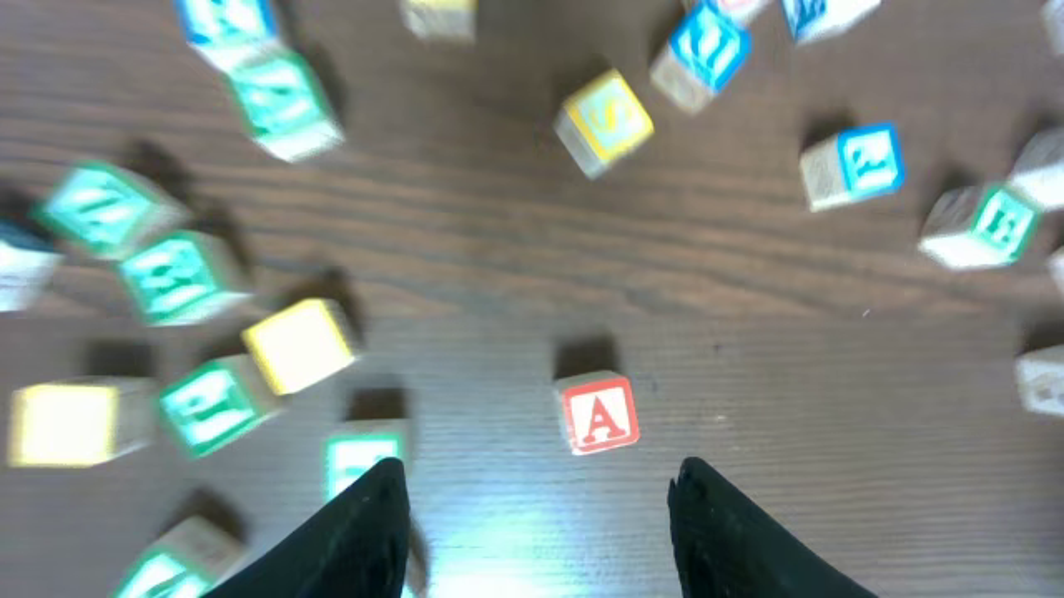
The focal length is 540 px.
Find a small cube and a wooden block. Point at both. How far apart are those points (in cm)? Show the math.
Small cube: pixel (108, 210), depth ≈ 20.9 cm
Wooden block: pixel (83, 421), depth ≈ 20.7 cm
Gap in the image plane ≈ 8.2 cm
Depth gap = 20.9 − 20.7 = 0.2 cm
Total distance = √(gap in the image plane² + depth gap²) = √(8.2² + 0.2²) = 8.2 cm
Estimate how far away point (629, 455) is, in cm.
26.4
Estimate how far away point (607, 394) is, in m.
0.232
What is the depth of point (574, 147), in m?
0.251
